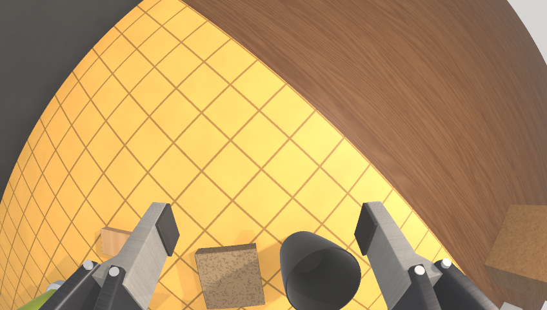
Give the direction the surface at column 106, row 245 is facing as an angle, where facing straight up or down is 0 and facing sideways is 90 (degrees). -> 0
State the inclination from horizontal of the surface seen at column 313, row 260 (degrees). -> 0
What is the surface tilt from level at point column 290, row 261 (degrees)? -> 88
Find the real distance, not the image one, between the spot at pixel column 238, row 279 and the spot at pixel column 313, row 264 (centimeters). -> 8.5
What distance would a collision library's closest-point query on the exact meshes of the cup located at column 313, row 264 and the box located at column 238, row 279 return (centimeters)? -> 2.1
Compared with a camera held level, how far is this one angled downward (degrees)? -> 82
